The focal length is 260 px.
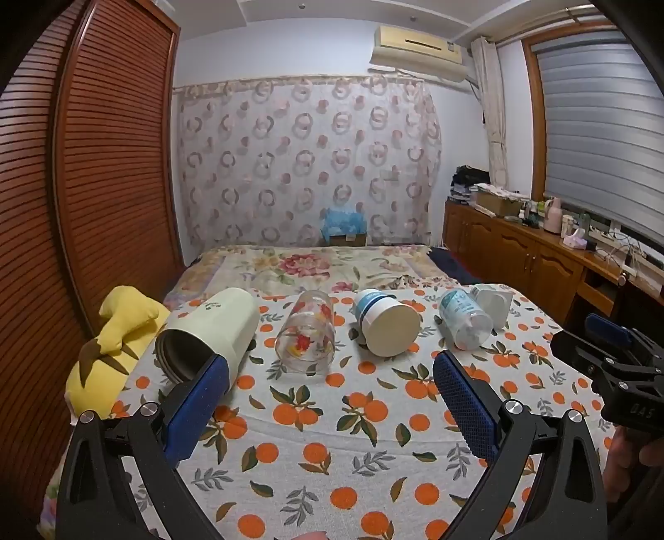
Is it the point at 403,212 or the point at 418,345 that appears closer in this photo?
the point at 418,345

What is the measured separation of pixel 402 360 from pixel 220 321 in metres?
0.215

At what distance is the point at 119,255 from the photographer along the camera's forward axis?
696mm

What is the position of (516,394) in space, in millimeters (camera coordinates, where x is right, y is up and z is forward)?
(218, -132, 222)

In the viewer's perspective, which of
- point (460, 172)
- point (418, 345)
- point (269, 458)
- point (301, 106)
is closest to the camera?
point (269, 458)

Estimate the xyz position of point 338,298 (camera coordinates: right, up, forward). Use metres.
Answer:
(0.010, -0.027, 0.439)

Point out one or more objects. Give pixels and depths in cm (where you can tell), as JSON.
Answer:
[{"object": "pale green tumbler", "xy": [212, 328], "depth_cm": 22.3}, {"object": "orange-print cloth", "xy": [316, 420], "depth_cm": 22.1}, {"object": "blue band", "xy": [369, 302]}, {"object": "blue label", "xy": [456, 303], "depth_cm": 31.8}, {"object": "yellow plush toy", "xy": [120, 332], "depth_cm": 40.2}, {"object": "white square-based container", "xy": [494, 301], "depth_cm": 33.0}]

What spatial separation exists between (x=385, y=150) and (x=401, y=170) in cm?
22.6

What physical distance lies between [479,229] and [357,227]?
100.5cm

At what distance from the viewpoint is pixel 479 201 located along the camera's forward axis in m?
1.694

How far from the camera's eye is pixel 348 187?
6.785ft

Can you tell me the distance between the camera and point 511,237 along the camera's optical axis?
1.360 meters

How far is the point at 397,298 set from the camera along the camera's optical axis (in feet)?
1.441

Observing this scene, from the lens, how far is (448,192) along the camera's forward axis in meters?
2.142

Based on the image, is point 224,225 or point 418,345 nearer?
point 418,345

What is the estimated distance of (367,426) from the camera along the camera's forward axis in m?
0.213

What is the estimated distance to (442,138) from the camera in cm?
191.2

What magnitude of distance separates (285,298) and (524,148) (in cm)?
222.1
